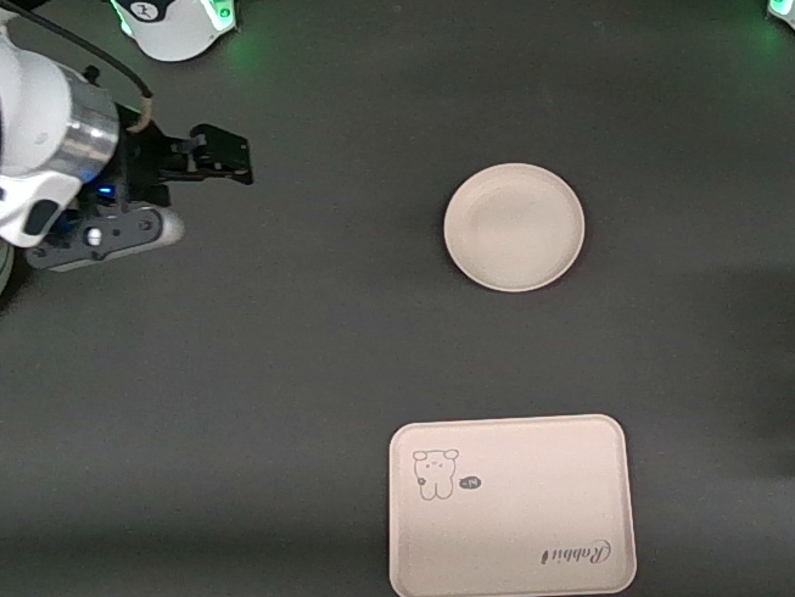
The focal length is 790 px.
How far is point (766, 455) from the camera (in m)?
1.013
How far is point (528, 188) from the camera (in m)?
1.155
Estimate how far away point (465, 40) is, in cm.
124.6
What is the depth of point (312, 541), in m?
1.004
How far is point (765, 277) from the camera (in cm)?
109.8
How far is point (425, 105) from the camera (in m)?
1.216
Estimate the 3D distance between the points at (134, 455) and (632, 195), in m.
0.771
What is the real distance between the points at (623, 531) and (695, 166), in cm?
53.1
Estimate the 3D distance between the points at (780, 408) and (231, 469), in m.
0.721
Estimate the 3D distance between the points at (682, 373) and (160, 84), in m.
0.911
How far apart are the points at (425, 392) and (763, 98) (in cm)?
67.1
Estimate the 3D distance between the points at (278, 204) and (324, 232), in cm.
8.5
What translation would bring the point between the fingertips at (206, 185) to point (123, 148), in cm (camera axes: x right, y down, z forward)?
-0.5, -0.8, -16.3
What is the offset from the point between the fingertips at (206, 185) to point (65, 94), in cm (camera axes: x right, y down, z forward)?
-1.3, -3.2, -23.1
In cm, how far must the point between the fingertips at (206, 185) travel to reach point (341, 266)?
38.8
